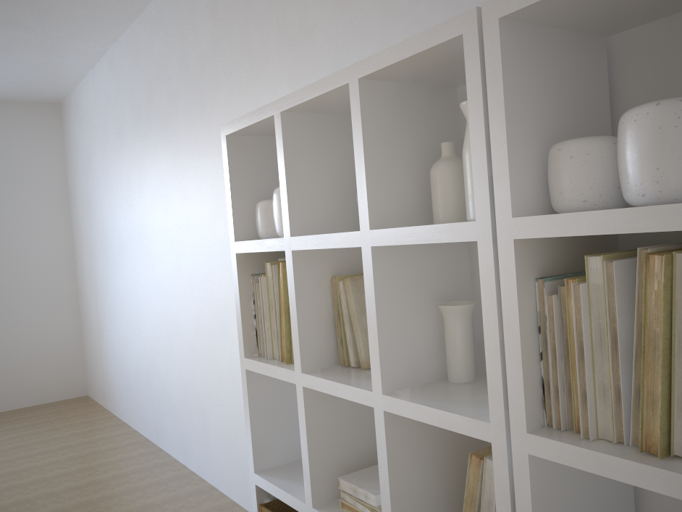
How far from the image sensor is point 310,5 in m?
2.35

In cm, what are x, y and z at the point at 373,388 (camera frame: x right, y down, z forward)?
(8, 33, 161)

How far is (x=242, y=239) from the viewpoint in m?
2.25

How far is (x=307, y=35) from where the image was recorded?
94.1 inches

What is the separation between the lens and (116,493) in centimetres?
359

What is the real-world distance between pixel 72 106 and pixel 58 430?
278 cm

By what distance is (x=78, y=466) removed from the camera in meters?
4.10

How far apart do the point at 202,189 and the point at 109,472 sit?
1.91m

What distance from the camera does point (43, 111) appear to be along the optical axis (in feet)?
19.7

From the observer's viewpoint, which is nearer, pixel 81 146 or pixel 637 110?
pixel 637 110

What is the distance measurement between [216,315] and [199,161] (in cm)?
81

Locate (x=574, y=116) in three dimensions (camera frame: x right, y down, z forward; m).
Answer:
(0.47, -0.28, 1.31)

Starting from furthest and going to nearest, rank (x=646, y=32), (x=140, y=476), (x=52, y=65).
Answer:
(x=52, y=65) → (x=140, y=476) → (x=646, y=32)

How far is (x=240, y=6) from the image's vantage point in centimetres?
283

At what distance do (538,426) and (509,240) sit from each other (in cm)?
36

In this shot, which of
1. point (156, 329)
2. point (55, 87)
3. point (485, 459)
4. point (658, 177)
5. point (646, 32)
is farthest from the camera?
point (55, 87)

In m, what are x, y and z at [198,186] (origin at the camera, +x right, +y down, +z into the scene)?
(-0.76, -0.37, 3.40)

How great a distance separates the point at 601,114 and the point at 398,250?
563 millimetres

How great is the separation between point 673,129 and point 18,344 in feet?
19.8

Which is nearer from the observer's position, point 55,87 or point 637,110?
point 637,110

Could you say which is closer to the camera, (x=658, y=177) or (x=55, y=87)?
(x=658, y=177)

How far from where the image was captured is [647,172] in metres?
1.02

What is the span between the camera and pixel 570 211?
118 centimetres
